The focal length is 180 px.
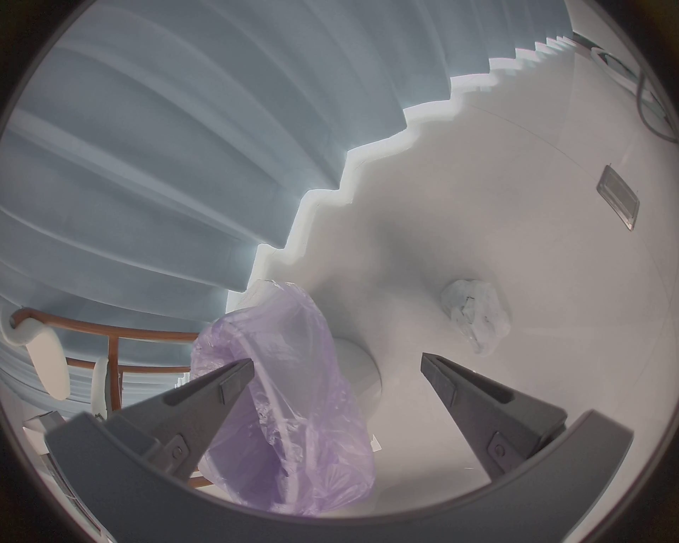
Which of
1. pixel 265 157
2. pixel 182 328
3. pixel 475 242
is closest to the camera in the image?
pixel 475 242

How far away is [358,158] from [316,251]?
290 mm

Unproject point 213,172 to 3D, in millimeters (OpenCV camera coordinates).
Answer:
(-250, -199, 294)

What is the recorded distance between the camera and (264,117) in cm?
25.6

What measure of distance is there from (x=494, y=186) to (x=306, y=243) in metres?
0.449

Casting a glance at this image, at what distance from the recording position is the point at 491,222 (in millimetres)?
257

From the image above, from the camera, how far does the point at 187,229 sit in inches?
14.63

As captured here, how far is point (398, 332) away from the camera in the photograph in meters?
0.303

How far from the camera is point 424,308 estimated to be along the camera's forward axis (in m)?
0.290

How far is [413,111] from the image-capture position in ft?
1.279

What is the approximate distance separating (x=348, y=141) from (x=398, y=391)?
1.894 ft

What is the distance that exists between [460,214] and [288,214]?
1.339 ft

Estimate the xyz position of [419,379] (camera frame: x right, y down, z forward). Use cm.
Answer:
(13.6, 17.9, 26.2)

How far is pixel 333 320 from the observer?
38.1 cm

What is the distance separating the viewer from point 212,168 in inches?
11.44

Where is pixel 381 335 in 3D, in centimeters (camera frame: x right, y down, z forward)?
(7.8, 11.5, 31.8)

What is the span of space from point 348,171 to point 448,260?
35.5 centimetres

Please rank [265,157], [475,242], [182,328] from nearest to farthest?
[475,242] < [265,157] < [182,328]

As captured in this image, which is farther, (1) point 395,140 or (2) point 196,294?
(2) point 196,294

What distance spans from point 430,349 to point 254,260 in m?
0.529

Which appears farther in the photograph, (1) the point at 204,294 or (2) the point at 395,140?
(1) the point at 204,294

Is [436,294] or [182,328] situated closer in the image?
[436,294]

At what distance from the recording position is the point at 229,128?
0.273 metres
